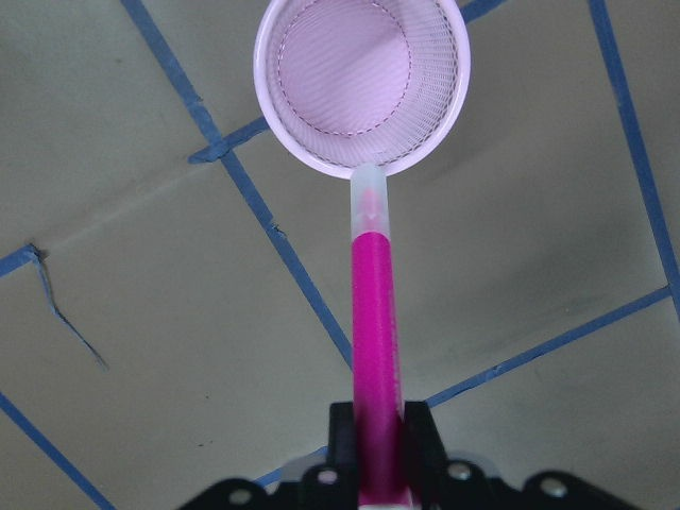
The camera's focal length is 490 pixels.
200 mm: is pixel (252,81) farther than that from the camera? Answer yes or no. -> Yes.
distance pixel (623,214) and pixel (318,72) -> Around 231 mm.
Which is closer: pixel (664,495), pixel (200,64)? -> Closer: pixel (200,64)
